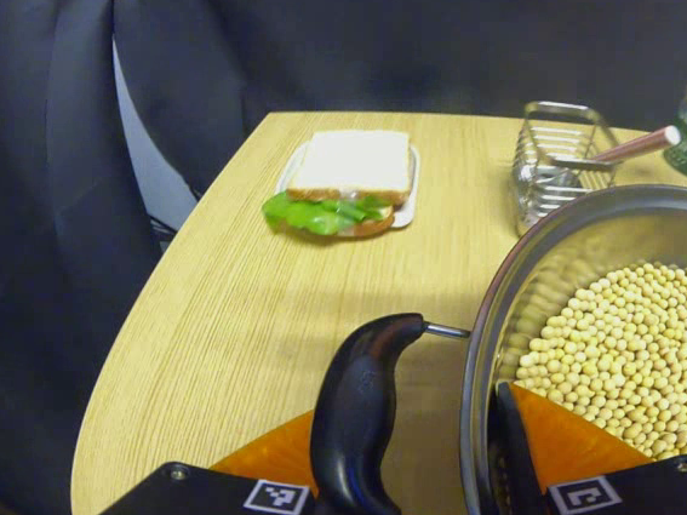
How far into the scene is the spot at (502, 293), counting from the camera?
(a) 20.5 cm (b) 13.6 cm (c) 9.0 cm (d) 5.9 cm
(b) 13.6 cm
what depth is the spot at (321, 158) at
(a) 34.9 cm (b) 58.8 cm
(a) 34.9 cm
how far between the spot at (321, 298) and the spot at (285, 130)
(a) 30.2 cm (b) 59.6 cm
(a) 30.2 cm
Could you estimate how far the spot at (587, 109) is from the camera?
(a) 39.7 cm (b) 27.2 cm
(b) 27.2 cm
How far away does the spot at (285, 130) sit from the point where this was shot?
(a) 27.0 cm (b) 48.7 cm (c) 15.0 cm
(b) 48.7 cm
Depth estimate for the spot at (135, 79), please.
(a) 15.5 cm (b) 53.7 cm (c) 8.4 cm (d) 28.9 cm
(b) 53.7 cm
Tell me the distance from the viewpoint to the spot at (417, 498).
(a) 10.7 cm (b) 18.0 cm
(b) 18.0 cm
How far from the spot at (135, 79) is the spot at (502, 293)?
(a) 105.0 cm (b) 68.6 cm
(b) 68.6 cm
